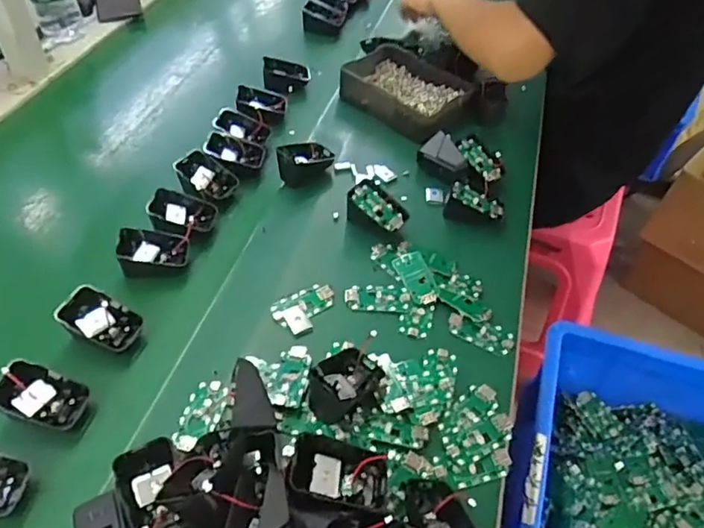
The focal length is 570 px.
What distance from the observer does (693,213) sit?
4.499 ft

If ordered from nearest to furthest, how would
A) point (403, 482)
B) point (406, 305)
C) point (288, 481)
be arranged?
point (288, 481)
point (403, 482)
point (406, 305)

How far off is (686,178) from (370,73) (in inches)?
36.53

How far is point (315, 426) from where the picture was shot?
48.1 cm

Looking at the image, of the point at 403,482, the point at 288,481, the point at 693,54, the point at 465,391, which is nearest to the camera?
the point at 288,481

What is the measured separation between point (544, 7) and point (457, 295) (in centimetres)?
72.8

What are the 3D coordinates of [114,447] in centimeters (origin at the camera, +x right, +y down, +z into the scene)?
(-20.1, 15.6, 48.6)

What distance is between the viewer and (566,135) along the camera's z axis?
3.544 ft

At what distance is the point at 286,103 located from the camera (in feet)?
2.625

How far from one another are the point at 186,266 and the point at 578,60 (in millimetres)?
789

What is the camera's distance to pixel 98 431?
489mm

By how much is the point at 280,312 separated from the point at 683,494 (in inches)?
20.52

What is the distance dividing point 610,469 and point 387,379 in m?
0.367

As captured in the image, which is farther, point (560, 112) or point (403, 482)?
point (560, 112)

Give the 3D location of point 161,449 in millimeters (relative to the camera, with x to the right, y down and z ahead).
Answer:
(-141, 137, 424)

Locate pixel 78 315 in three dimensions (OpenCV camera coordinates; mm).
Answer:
(-250, 47, 525)

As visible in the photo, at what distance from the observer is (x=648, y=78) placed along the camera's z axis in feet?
3.082

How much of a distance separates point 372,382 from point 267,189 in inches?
11.73

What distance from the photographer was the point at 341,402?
0.473m

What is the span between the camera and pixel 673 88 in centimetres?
91.9

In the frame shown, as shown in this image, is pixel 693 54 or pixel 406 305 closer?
pixel 406 305

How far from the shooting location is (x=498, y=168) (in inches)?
27.99

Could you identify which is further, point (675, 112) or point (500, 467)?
point (675, 112)
